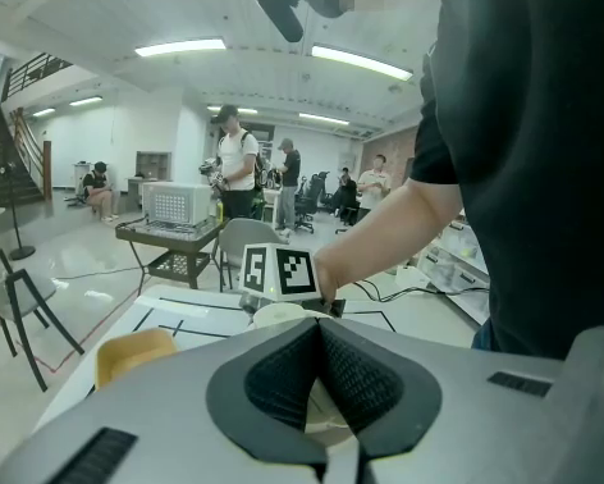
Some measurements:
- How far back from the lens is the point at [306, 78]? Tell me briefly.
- Along the camera's viewing axis, the point at [306, 78] is 2.98 metres out.
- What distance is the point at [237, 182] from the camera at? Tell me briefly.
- From the lens, the point at [237, 182] is about 1.73 metres away.
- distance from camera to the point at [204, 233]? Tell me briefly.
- The distance between the lens and the point at [204, 233] is 1.19 metres.
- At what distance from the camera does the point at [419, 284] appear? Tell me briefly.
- The z-distance from the camera to the point at [419, 284] is 2.06 metres.
